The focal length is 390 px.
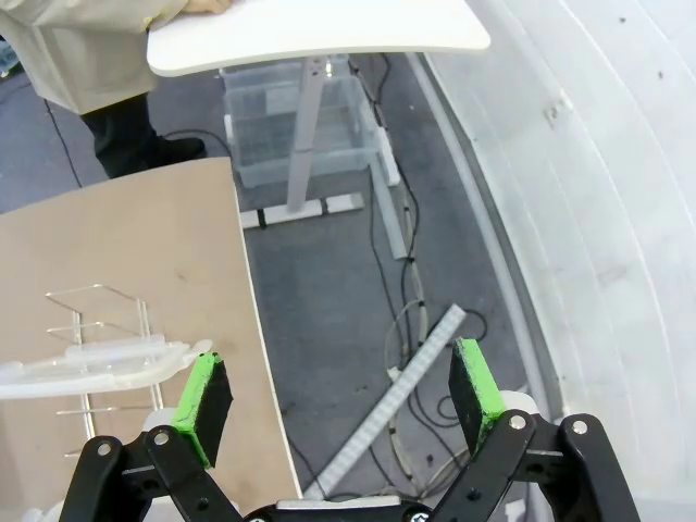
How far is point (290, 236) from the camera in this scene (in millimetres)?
1447

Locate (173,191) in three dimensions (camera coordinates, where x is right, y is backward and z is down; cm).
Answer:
(-22.8, -46.2, -9.7)

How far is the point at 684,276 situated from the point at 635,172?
1.034 ft

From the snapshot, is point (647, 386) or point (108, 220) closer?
point (108, 220)

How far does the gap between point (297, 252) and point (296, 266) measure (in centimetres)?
5.5

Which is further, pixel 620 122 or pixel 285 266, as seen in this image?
pixel 285 266

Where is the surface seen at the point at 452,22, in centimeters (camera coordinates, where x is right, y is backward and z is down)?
(21.1, -70.1, -51.6)

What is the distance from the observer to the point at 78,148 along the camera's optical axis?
53.47 inches

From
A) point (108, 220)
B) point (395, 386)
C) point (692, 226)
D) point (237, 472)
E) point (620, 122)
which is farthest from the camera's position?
point (395, 386)

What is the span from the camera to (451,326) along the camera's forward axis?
1437 mm

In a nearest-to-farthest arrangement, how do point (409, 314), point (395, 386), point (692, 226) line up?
point (692, 226) < point (395, 386) < point (409, 314)

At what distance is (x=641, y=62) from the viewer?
0.74 metres

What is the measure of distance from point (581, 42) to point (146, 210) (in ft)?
3.97

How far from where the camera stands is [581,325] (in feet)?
3.75

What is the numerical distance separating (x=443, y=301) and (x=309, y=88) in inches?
38.65

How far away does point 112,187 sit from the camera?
1.457 feet

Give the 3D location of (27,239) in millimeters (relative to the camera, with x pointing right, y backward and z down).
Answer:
(-424, -391, -37)

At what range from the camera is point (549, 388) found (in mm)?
1313

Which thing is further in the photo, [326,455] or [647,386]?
[326,455]

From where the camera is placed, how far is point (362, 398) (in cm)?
129.4

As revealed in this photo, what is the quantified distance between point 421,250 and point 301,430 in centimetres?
81.3

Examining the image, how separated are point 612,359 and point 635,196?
505 millimetres

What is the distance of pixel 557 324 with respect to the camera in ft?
4.09
